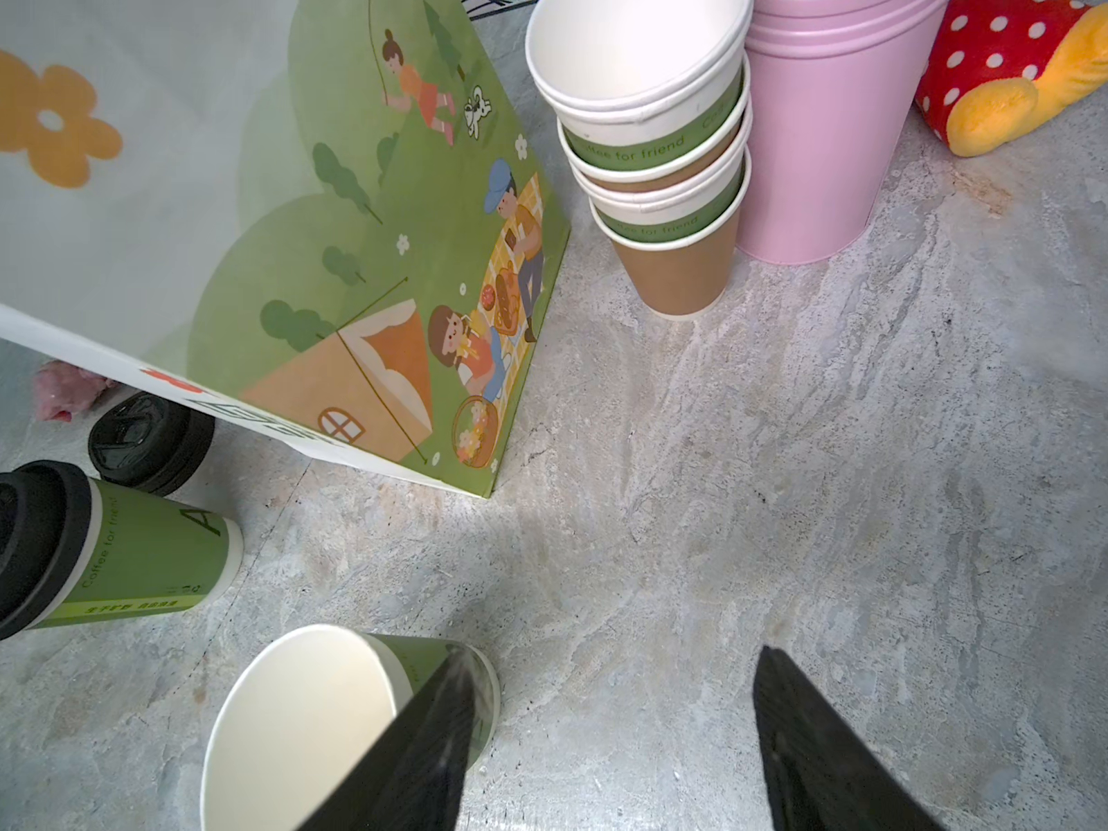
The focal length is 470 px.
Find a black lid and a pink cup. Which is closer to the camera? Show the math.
Black lid: at (152, 437), depth: about 36.6 cm
Pink cup: at (839, 56), depth: about 19.6 cm
Compare the depths: 19.6 < 36.6
Closer to the camera: pink cup
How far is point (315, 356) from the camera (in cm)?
18.1
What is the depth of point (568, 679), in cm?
26.4
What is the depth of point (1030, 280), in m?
0.277
